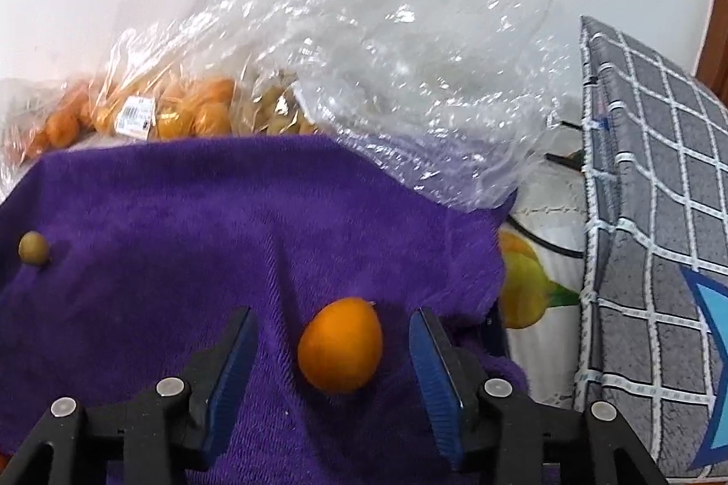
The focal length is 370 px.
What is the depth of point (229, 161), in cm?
22.8
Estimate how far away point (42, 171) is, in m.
0.236
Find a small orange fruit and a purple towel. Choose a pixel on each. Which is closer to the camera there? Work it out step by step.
Small orange fruit: at (341, 345), depth ≈ 12.8 cm
Purple towel: at (170, 236), depth ≈ 21.2 cm
Compare the depths: 12.8 < 21.2
Answer: small orange fruit
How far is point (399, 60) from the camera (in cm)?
21.9
